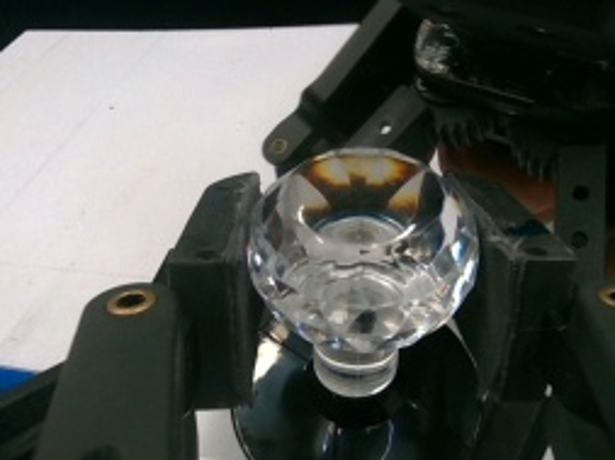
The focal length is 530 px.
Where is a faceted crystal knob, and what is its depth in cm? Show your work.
Location: (363, 237)
Endpoints: (289, 324), (437, 176)
Apparent size = sqrt((437 - 289)^2 + (324 - 176)^2) = 209 px
Real size ≈ 3.4 cm
Distance = focal length * real size / apparent size = 530 * 3.4 / 209 = 8.6 cm
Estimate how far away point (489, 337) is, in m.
0.084
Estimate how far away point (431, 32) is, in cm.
12.7
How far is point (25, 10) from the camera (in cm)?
111.5
